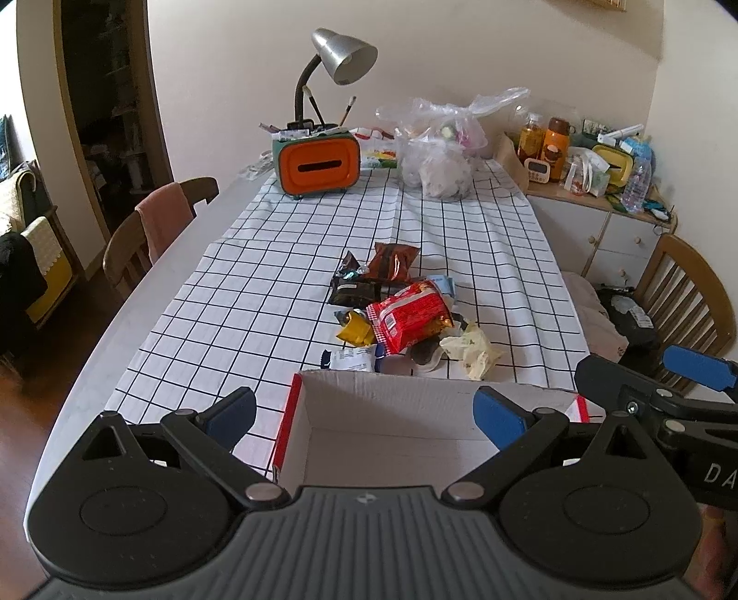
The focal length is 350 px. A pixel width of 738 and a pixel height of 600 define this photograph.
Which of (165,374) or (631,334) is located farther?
(631,334)

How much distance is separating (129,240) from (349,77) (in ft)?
2.239

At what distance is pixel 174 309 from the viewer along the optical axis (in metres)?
0.508

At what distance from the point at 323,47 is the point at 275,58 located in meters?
0.322

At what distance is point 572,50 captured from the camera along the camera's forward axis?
741mm

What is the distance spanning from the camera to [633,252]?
2.809 ft

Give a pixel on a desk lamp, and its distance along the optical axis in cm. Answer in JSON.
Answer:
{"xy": [344, 56], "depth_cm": 65.4}

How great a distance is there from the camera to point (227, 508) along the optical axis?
5.3cm

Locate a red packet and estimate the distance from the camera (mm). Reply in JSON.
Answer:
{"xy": [411, 319], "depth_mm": 430}

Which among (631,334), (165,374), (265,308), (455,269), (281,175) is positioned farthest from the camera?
(631,334)

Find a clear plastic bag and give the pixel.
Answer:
[438, 148]

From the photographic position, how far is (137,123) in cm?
224.2

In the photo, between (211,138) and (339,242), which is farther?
(211,138)

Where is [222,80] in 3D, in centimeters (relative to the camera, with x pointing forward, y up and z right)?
(93.8, 79.3, -49.9)

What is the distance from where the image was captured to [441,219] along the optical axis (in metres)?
0.715

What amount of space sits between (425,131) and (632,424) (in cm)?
78.2

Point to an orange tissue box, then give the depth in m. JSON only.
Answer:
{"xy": [318, 166], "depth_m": 0.725}

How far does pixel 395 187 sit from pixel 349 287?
42.4 centimetres

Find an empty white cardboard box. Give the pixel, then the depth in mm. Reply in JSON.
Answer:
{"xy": [397, 406], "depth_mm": 328}

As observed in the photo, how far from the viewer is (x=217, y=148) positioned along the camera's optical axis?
1.123 m

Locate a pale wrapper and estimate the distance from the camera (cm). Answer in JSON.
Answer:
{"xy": [473, 351], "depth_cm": 41.0}

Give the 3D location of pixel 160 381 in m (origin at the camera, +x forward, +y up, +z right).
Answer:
(0.409, -0.101, -0.282)

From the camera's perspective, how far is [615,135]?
83.5 cm
